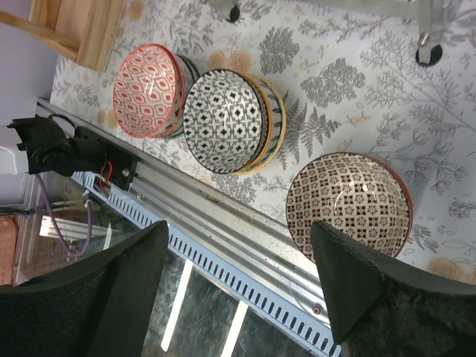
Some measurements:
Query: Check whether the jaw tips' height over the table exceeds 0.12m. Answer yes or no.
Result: yes
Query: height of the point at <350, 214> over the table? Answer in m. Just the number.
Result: 0.086
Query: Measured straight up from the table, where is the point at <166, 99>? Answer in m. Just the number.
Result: 0.057
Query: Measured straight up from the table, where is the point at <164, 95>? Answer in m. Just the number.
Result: 0.058
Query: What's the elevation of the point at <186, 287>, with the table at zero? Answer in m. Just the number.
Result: 0.000
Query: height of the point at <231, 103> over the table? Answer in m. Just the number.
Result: 0.049
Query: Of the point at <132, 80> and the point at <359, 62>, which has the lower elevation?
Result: point at <359, 62>
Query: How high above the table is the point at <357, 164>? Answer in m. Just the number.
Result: 0.083
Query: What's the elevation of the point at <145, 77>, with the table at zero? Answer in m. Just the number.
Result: 0.074
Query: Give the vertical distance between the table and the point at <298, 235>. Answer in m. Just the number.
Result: 0.072
